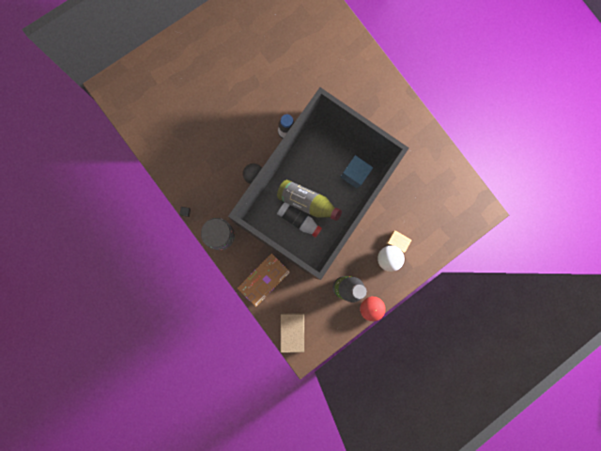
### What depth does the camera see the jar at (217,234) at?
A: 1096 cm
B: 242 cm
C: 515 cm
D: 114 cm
D

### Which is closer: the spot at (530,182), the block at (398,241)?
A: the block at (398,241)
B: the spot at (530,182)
A

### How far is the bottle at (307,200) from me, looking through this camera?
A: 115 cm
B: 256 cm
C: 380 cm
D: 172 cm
A

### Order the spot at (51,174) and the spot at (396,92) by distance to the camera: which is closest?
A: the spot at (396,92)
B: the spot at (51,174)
A

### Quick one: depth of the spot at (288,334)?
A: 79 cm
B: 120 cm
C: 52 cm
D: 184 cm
B

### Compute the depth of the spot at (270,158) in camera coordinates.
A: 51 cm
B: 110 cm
B

